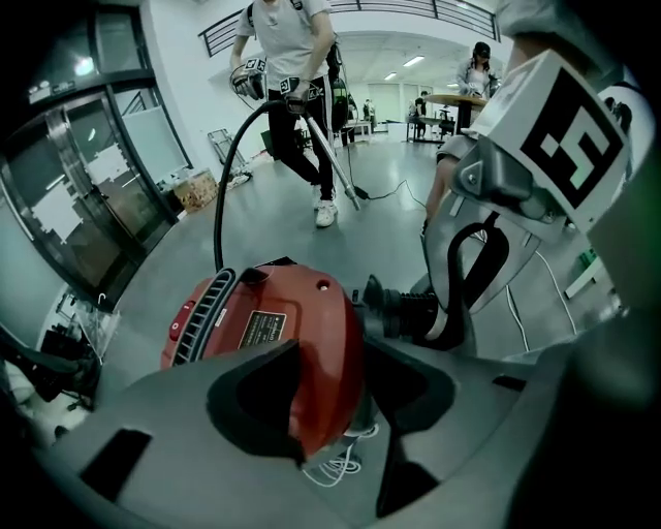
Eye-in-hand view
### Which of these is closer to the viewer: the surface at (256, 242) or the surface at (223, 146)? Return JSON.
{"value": "surface at (256, 242)"}

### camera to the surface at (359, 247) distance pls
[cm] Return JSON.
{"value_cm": 82}

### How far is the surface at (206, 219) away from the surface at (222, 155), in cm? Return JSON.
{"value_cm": 203}

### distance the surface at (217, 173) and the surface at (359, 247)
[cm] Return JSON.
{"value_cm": 334}

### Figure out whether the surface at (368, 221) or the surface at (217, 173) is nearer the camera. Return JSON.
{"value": "surface at (368, 221)"}

